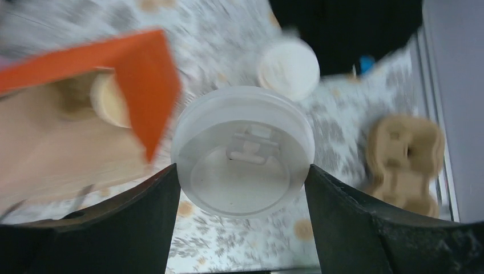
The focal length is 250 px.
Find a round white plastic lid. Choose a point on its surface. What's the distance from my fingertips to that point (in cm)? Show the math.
Where the fingertips would meet: at (243, 170), depth ≈ 14.9 cm
Round white plastic lid: at (287, 73), depth ≈ 34.5 cm
Ahead = object depth - fingertip depth = 34.5 - 14.9 = 19.6 cm
Right of the fingertips ≈ 6.2 cm
Down from the fingertips ≈ -11.0 cm
Distance = √(ahead² + right² + down²) = √(19.6² + 6.2² + (-11.0)²) = 23.3 cm
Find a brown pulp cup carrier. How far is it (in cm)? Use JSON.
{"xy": [406, 138], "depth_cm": 40.7}
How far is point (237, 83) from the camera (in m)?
0.467
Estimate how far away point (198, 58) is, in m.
0.472
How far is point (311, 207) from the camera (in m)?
0.134
